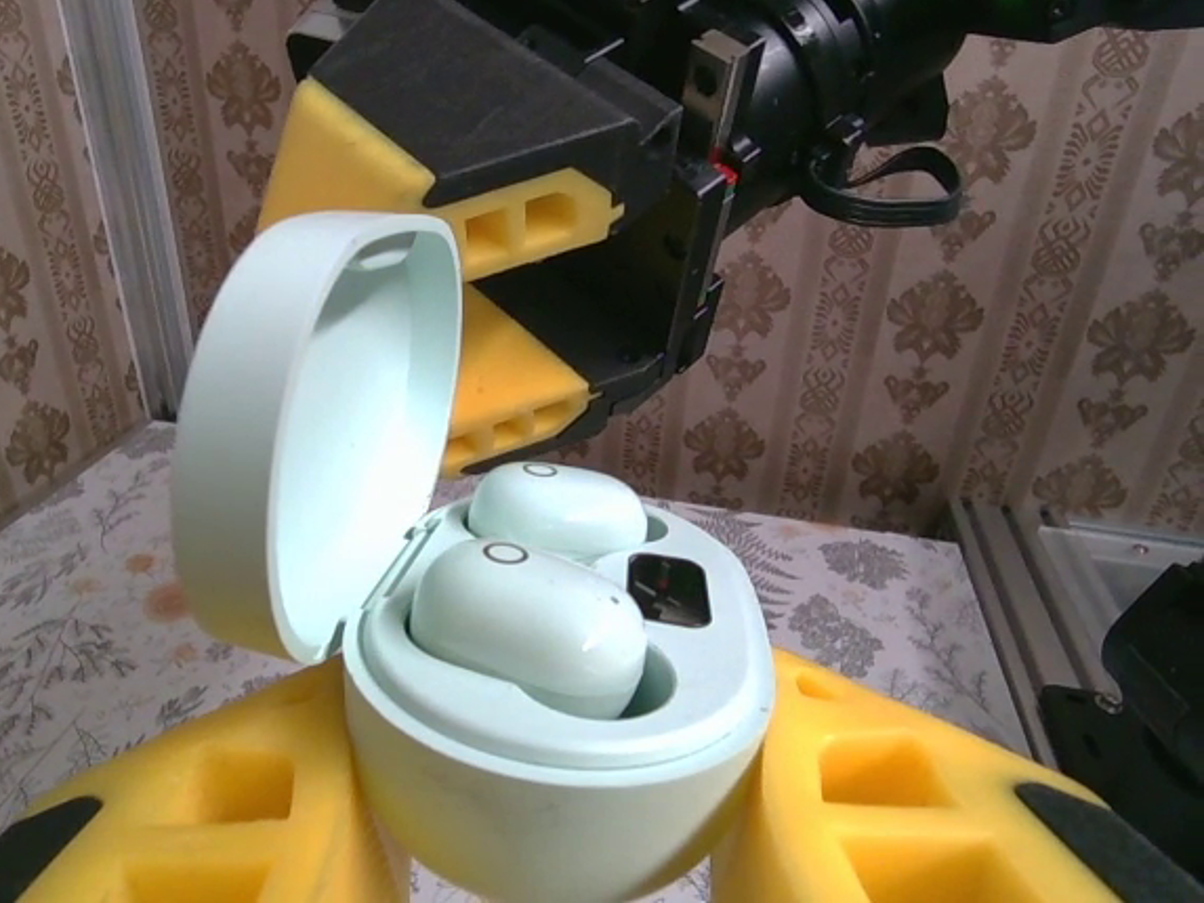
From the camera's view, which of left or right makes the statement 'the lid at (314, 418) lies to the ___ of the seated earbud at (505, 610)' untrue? Right
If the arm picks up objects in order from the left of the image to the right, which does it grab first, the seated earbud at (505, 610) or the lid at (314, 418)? The lid
